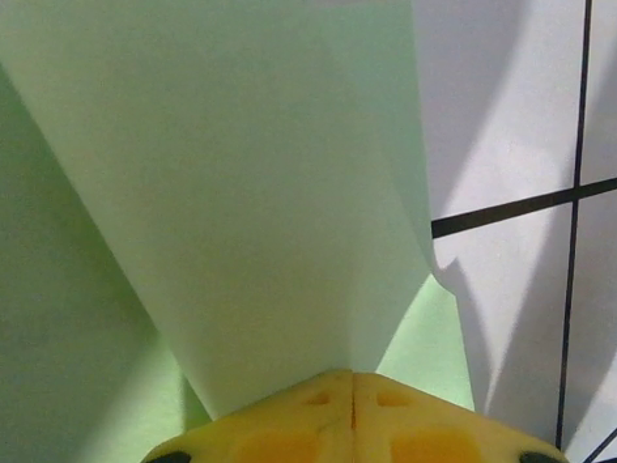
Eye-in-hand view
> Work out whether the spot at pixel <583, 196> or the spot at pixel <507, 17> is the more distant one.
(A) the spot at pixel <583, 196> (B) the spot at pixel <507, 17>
(A)
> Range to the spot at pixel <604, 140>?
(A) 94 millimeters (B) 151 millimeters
(B)
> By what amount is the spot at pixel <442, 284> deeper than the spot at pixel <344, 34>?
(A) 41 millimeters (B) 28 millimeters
(B)
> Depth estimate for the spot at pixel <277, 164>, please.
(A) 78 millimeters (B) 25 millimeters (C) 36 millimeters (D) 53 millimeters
(A)
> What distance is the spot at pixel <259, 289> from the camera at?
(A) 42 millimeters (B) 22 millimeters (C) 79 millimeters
(C)
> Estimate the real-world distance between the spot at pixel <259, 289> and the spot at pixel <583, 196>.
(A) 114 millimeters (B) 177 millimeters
(A)
